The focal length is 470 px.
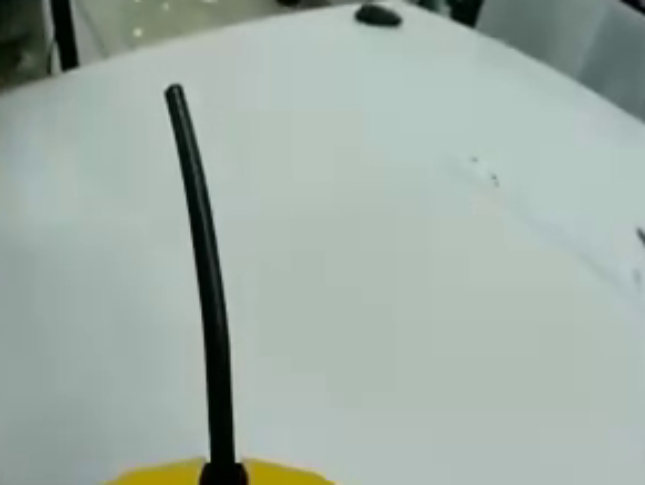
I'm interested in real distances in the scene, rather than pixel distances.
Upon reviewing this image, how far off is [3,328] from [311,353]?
21.3 cm

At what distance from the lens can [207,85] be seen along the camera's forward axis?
1.849ft

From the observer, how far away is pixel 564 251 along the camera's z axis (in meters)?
0.442

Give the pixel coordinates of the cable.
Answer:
(202,262)

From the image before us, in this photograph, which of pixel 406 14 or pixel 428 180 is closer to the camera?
pixel 428 180

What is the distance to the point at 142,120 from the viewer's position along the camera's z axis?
0.480 meters

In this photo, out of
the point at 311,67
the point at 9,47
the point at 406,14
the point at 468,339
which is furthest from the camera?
the point at 9,47

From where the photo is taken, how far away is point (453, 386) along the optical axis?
0.307 meters

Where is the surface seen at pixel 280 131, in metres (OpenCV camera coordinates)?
(-0.043, -0.121, 0.502)

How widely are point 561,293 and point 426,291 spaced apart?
0.146m

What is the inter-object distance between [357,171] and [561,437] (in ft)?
1.018

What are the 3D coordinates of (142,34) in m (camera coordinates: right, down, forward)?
(-1.167, -1.445, 2.818)

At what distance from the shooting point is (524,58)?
924 mm

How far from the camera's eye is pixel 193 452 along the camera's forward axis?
9.45 inches

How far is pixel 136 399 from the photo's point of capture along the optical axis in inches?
10.03

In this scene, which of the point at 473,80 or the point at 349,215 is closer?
the point at 349,215

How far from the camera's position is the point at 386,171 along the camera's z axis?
18.91 inches

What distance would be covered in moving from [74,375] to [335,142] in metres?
0.356
